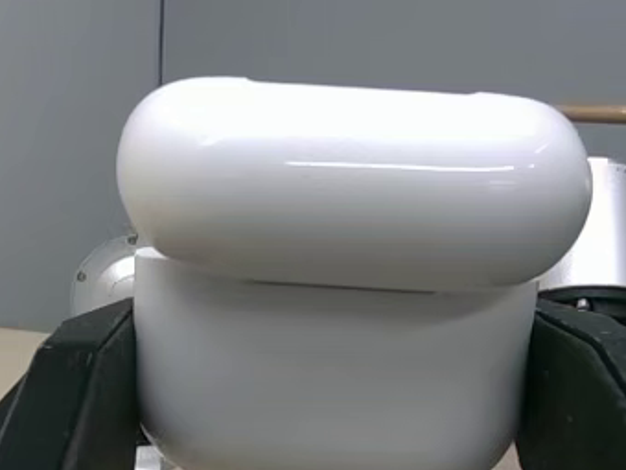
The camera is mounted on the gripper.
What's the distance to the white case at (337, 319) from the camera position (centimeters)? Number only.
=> 8.5
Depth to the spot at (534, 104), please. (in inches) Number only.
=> 3.2
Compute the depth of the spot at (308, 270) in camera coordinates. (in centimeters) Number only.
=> 7.8
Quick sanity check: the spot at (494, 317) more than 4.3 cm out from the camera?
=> Yes
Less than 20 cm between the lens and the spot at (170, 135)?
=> Yes
